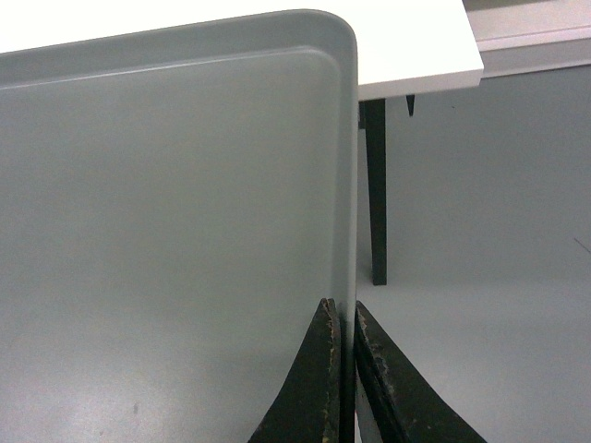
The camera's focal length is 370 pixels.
please estimate depth for the tray seen at x=166, y=231 -> 13.7 cm
please estimate depth for the checkout seen at x=406, y=46 -> 33.2 cm
please estimate depth for point x=83, y=368 -> 11.2 cm
please estimate depth for point x=81, y=263 -> 13.5 cm
please estimate depth for point x=161, y=355 -> 11.1 cm
